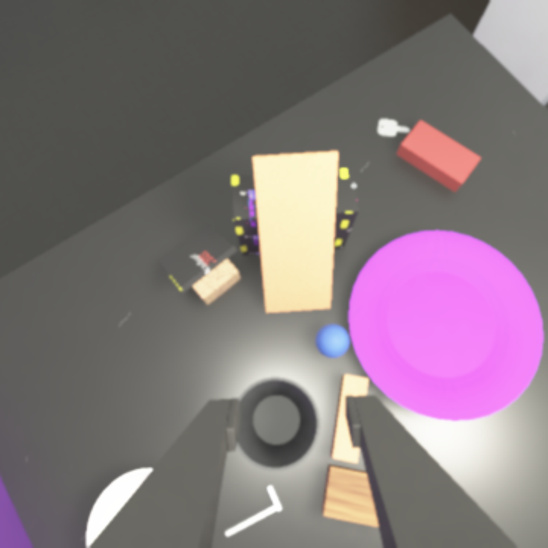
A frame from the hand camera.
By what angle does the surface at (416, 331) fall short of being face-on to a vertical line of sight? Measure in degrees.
0
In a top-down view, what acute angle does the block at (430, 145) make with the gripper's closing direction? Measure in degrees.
39
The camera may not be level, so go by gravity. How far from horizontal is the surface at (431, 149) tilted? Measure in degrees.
0
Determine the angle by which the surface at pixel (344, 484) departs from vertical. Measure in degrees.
90
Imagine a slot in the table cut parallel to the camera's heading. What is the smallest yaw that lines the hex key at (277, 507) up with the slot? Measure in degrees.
67
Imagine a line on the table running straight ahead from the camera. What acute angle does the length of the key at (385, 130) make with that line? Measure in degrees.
78
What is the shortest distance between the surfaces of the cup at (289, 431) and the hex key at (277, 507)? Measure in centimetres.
4
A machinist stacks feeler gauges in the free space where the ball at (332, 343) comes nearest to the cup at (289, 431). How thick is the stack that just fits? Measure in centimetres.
6
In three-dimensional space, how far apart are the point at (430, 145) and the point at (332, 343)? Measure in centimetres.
30
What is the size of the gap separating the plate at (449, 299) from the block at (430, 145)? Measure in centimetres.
7
